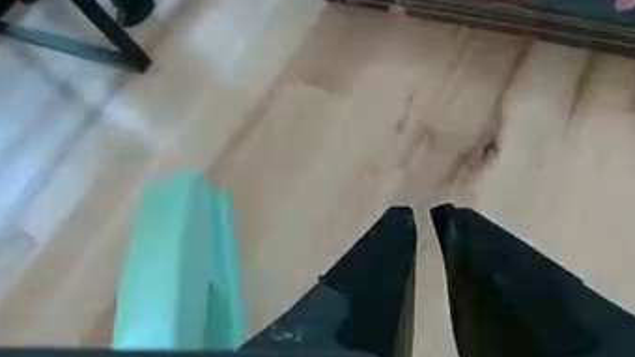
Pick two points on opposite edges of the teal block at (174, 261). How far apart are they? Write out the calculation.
Physical span ≈ 4.8 cm
Edge pixels: (126, 261), (238, 261)
Span in pixels = 238 - 126 = 112 px
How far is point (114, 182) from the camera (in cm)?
34.1
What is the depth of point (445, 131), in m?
0.285
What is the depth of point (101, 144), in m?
0.364
